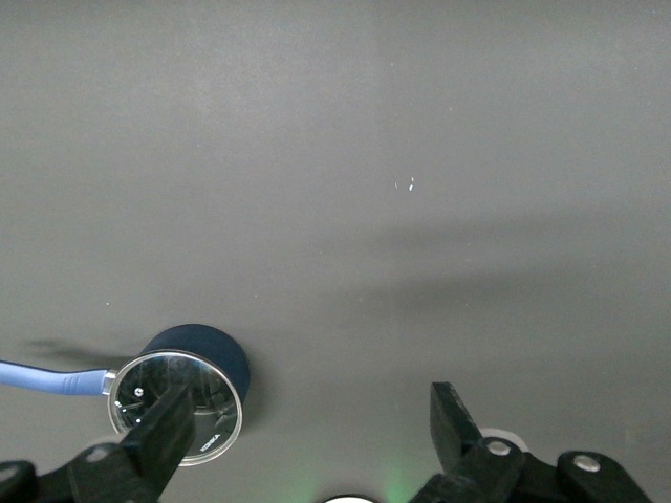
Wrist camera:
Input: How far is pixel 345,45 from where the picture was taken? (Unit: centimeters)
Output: about 47.2 centimeters
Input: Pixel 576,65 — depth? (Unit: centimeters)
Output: about 47.7 centimeters
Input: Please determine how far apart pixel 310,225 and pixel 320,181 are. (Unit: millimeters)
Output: about 59 millimeters
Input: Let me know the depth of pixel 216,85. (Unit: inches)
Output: about 19.1 inches
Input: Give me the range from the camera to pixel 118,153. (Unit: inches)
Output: about 20.0 inches
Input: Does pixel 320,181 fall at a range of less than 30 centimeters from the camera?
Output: no
